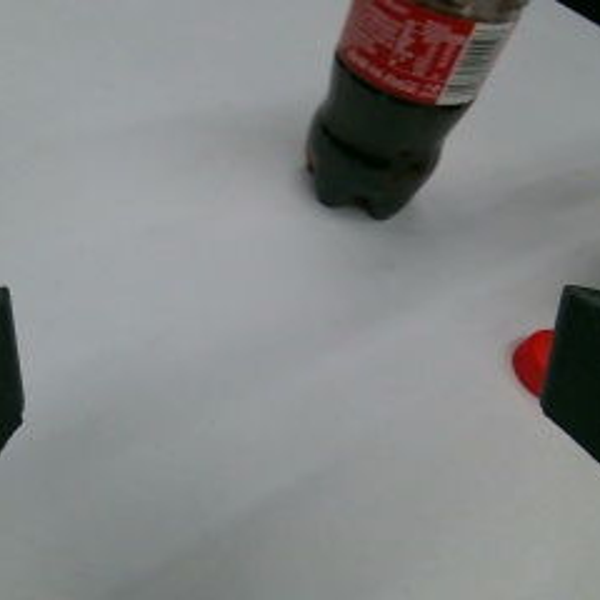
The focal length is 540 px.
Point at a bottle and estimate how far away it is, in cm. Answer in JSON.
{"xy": [418, 46], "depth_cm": 20.5}
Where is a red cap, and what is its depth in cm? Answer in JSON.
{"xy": [533, 348], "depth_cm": 21.9}
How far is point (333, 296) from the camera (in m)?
0.229
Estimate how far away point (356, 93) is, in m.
0.225
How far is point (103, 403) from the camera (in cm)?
18.0
